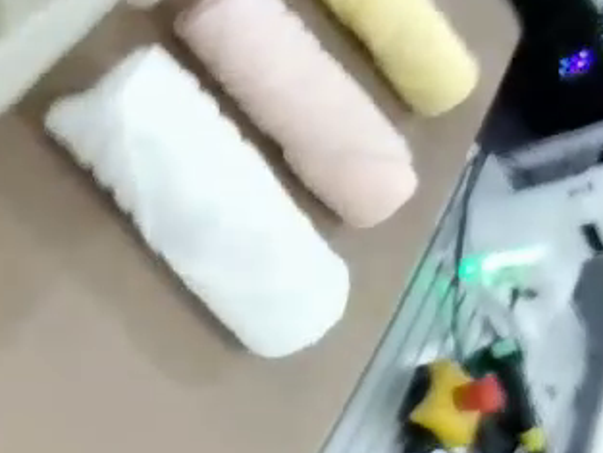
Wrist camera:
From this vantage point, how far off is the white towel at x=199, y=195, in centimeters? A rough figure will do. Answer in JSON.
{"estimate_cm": 40}

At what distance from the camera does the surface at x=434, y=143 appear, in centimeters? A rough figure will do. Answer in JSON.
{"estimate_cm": 71}

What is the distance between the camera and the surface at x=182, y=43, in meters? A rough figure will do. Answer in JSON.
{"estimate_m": 0.51}

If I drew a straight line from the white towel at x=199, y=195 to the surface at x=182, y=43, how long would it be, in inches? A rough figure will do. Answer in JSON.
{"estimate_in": 7}

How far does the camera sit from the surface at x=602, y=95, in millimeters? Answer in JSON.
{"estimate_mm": 2551}

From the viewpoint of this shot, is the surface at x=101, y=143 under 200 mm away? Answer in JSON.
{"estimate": false}

